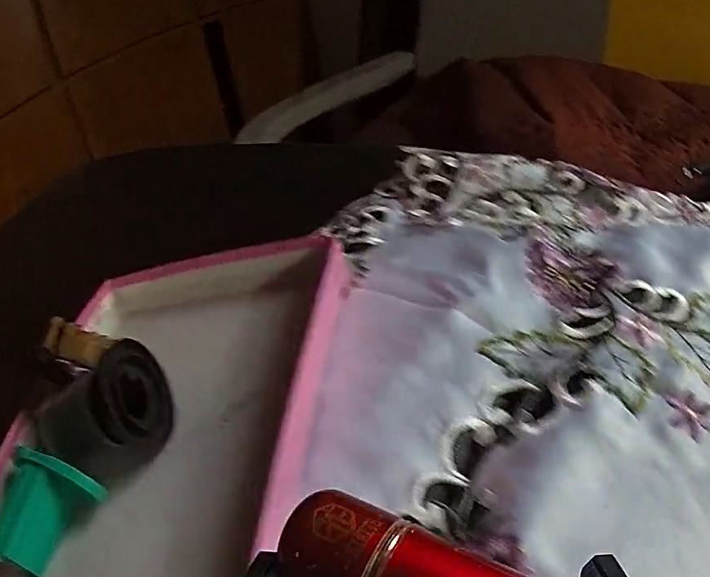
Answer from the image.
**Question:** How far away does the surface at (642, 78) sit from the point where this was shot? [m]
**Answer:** 0.639 m

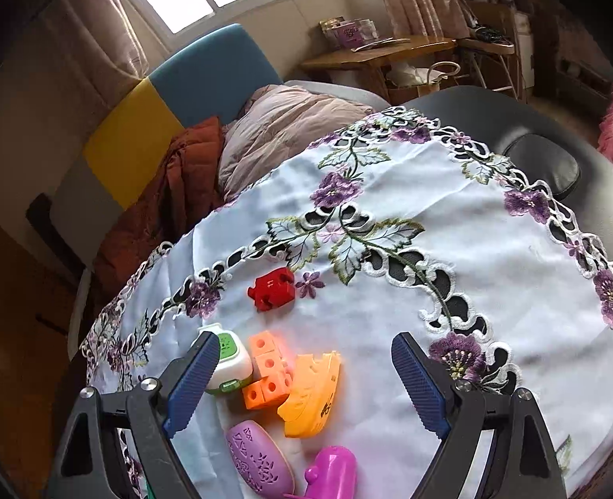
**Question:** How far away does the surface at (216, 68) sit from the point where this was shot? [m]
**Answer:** 0.610 m

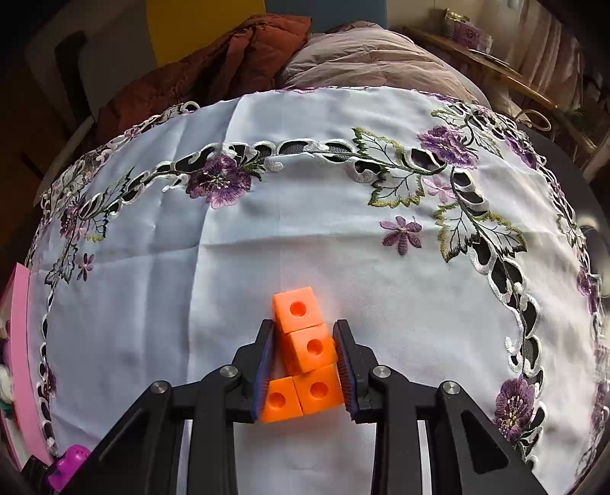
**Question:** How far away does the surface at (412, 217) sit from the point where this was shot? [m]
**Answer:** 0.143 m

